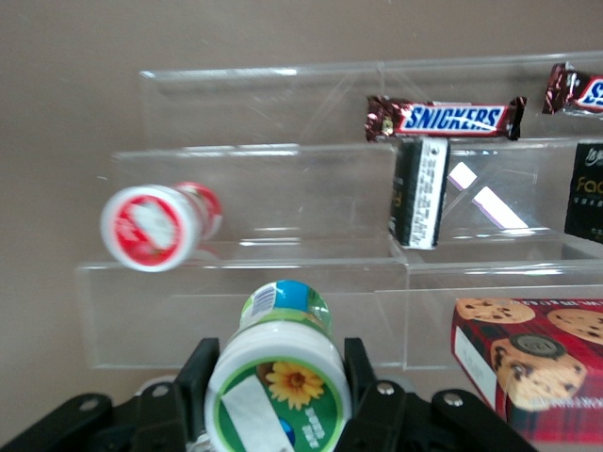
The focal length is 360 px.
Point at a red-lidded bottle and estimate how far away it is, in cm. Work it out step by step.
Position in the image: (155, 225)
Opposite edges: (158, 185), (164, 270)
Size in pixels = sqrt((164 - 158)^2 + (270 - 185)^2) = 85 px
Real size ≈ 5.4 cm
Depth = focal length * real size / size in pixels = 360 * 5.4 / 85 = 22.9 cm
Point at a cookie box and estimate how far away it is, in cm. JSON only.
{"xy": [532, 362], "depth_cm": 17.3}
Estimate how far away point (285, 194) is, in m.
0.39
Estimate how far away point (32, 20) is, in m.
0.37
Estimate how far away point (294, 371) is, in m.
0.13
